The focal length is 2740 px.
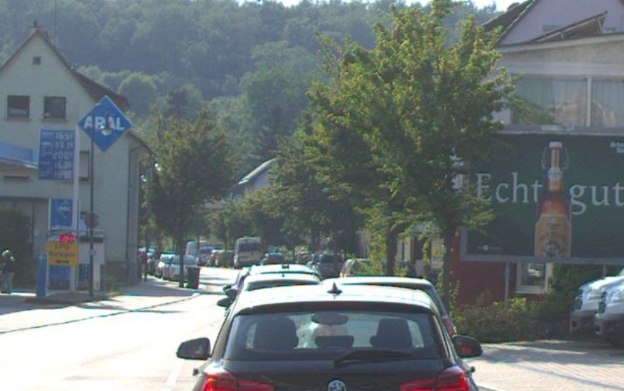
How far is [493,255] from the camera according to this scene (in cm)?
5681

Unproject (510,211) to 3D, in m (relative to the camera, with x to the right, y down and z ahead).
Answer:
(4.14, 0.34, 56.92)

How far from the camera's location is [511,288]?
6303 cm

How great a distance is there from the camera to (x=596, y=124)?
56.8m

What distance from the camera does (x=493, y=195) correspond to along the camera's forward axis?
187 feet

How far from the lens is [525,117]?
63.1 meters

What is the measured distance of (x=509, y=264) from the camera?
62996mm

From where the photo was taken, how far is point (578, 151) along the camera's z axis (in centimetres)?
5686

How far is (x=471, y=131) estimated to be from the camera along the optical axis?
176 feet

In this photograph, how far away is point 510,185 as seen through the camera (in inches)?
2242

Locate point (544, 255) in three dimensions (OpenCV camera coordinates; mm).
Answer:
(4832, 1223, 56854)
